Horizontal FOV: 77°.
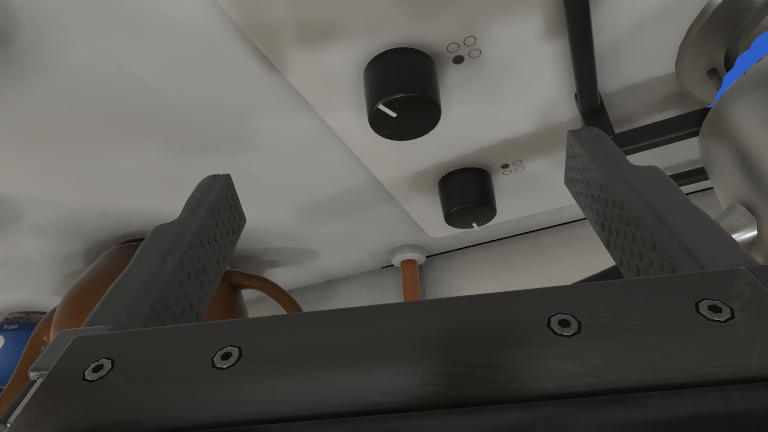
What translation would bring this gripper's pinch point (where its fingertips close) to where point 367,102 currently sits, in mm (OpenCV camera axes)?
(-12, -38, 55)

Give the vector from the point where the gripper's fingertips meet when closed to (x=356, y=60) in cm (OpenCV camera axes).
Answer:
(-1.7, -5.9, 5.9)

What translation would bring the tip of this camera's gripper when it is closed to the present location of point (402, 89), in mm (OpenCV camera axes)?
(3, -41, 42)

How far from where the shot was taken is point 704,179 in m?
0.306

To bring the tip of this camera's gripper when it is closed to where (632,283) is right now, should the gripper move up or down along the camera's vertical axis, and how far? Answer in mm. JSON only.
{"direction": "down", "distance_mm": 23}

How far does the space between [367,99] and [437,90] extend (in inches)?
1.25

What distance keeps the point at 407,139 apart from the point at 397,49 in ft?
0.136

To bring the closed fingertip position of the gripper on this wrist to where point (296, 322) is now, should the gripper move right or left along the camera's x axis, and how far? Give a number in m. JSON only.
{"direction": "left", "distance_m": 0.019}

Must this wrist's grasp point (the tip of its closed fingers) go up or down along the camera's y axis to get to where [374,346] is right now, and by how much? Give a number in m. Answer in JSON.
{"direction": "down", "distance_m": 0.032}

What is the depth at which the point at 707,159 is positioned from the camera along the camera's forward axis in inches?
8.36

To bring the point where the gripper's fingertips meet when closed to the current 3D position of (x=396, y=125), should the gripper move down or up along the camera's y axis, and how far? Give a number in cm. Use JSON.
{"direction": "up", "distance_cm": 2.9}

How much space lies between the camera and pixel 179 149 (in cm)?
28.1

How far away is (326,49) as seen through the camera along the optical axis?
0.216 meters

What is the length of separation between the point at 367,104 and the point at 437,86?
0.107 ft

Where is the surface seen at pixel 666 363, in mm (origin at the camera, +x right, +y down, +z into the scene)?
(36, 19, 62)

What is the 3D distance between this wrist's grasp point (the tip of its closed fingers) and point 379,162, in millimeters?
133

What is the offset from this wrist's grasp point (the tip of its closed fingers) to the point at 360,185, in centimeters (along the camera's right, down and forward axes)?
(-2.1, -0.8, 16.4)

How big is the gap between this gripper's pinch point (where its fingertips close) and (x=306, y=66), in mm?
92

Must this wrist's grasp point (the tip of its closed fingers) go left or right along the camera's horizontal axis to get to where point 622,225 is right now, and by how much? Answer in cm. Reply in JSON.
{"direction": "right", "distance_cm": 5.5}

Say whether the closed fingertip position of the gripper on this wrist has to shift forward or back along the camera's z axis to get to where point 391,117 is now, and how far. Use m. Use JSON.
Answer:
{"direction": "forward", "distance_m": 0.053}
